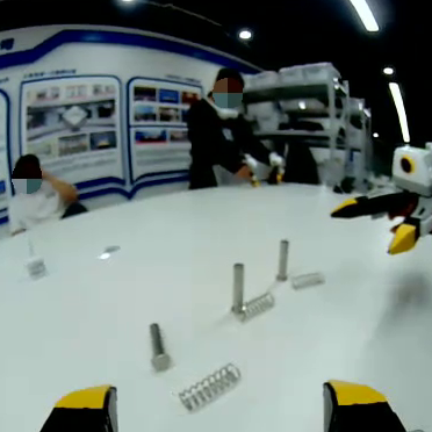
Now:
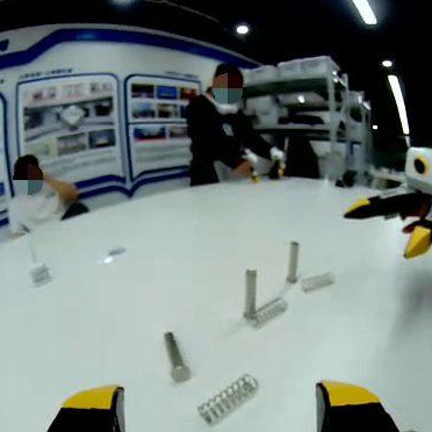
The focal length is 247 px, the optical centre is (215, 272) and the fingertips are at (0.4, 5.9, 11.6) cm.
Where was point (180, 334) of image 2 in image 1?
[165, 325]
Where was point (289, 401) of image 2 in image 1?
[273, 392]
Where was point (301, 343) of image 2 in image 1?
[288, 337]
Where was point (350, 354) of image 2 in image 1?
[339, 352]
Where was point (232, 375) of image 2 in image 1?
[215, 365]
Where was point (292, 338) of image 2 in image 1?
[278, 332]
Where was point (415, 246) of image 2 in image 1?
[399, 243]
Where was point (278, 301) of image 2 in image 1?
[266, 296]
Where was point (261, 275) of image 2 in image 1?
[249, 271]
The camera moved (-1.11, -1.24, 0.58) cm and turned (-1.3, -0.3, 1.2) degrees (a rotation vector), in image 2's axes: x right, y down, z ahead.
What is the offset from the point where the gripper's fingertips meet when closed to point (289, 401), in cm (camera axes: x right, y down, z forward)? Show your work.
In image 1: (273, 392)
Lens distortion: too large to triangulate
Depth by eye ≈ 17.3 cm
Right of the camera ≈ 6.0 cm
Down from the camera ≈ 10.4 cm
Offset = (right, down, depth) − fingertips = (6.0, 10.4, 17.3) − (0.4, 5.9, 11.6) = (5.6, 4.5, 5.7) cm
If I closed now, would that point be between the fingertips? no
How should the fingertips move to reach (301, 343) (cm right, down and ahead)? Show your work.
In image 1: (288, 337)
Lens distortion: too large to triangulate
Depth by eye ≈ 23.2 cm
Right of the camera ≈ 8.7 cm
Down from the camera ≈ 7.2 cm
Offset = (right, down, depth) − fingertips = (8.7, 7.2, 23.2) − (0.4, 5.9, 11.6) = (8.3, 1.3, 11.6) cm
If I closed now, would that point be between the fingertips? no
